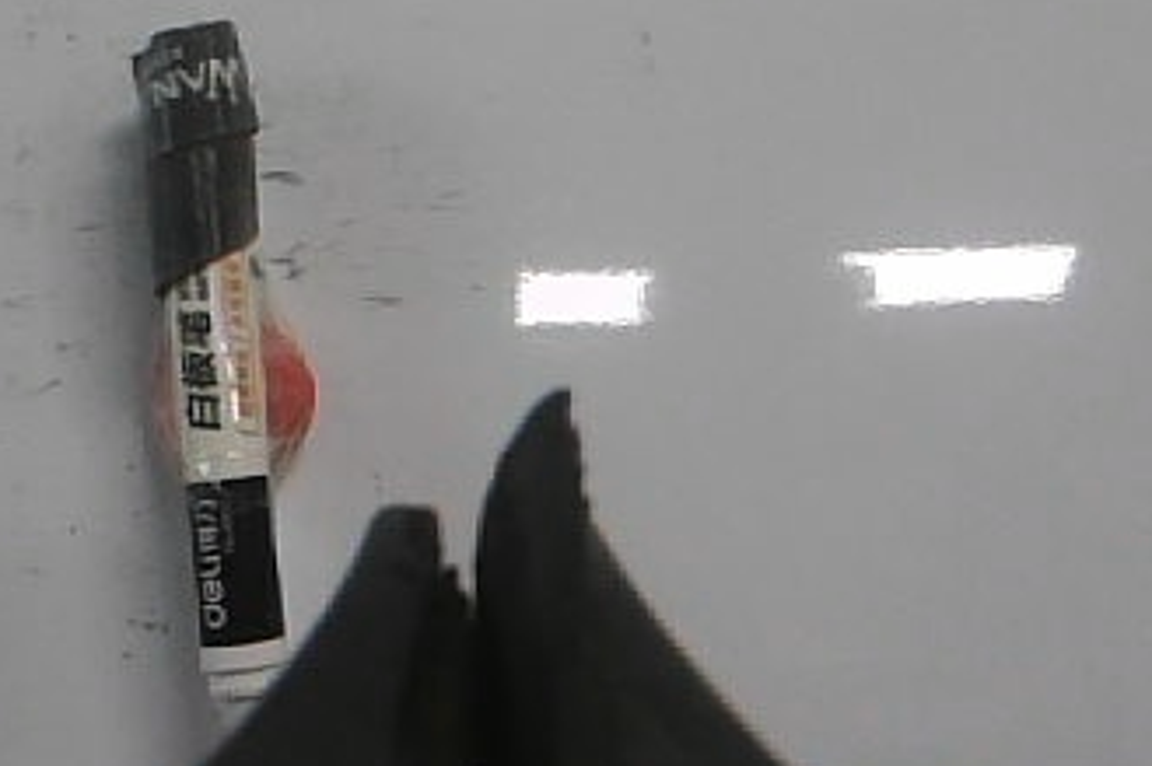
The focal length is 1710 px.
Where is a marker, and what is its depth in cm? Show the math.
Location: (194, 85)
Opposite edges: (167, 371), (264, 361)
Apparent size = sqrt((264 - 167)^2 + (371 - 361)^2) = 98 px
Physical size: about 1.7 cm
Distance = focal length * physical size / apparent size = 1710 * 1.7 / 98 = 29.7 cm
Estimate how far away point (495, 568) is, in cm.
11.6
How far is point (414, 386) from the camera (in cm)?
32.7
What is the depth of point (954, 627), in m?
0.324
